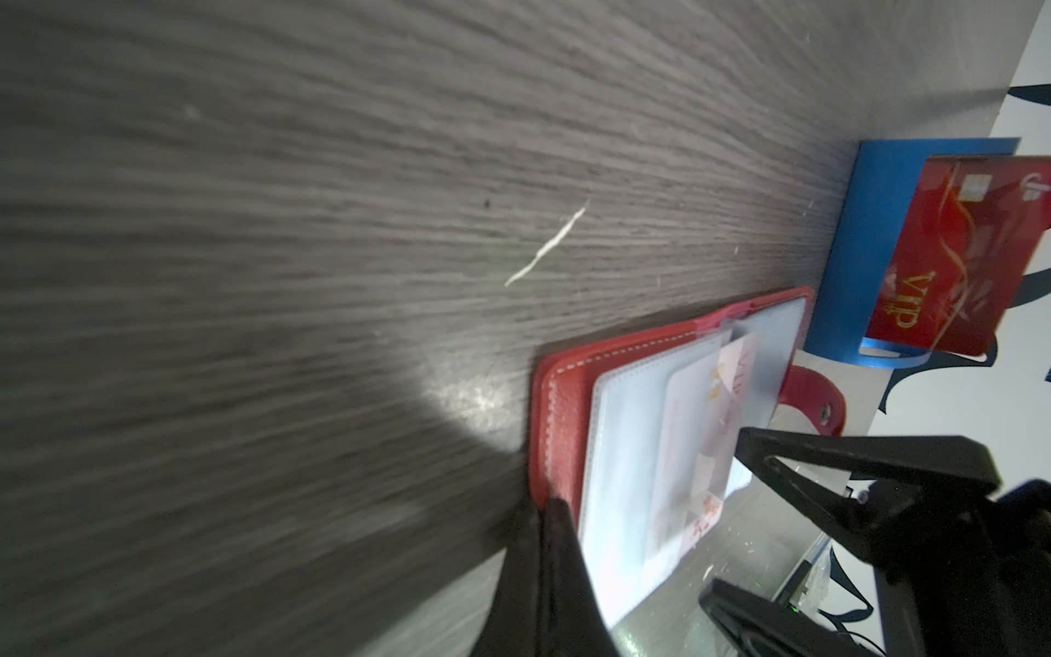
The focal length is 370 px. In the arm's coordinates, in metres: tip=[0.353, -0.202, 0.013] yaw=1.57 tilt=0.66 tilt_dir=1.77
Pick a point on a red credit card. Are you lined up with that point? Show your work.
Red credit card: pixel (928, 288)
Going straight down, the gripper lands at: (523, 521)
Offset right in the image ~ 0.217 m
Offset up in the image ~ 0.031 m
Image right, in the arm's axes = (cos(yaw), sin(yaw)) = (cos(1.57), sin(1.57)) = (0.001, 1.000)
Image up, in the arm's axes = (-sin(yaw), cos(yaw)) = (-1.000, 0.001)
Move = offset right * image right + offset up * image up = 0.217 * (0.001, 1.000) + 0.031 * (-1.000, 0.001) = (-0.031, 0.217) m
New position = tip + move = (0.353, -0.202) + (-0.031, 0.217) = (0.322, 0.015) m
Length of the move = sqrt((-0.031)**2 + 0.217**2) = 0.219 m
Lined up (within 0.02 m)? 0.219 >= 0.02, so no
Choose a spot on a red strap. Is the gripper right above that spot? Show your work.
Red strap: pixel (823, 400)
Going straight down, the gripper lands at: (523, 521)
Offset right in the image ~ 0.140 m
Offset up in the image ~ -0.006 m (measured parallel to the ground, though from here the point appears above the landing spot)
Image right, in the arm's axes = (cos(yaw), sin(yaw)) = (cos(1.57), sin(1.57)) = (0.001, 1.000)
Image up, in the arm's axes = (-sin(yaw), cos(yaw)) = (-1.000, 0.001)
Move = offset right * image right + offset up * image up = 0.140 * (0.001, 1.000) + (-0.006) * (-1.000, 0.001) = (0.006, 0.140) m
New position = tip + move = (0.353, -0.202) + (0.006, 0.140) = (0.359, -0.062) m
Length of the move = sqrt(0.006**2 + 0.140**2) = 0.140 m
Lined up (within 0.02 m)? 0.140 >= 0.02, so no
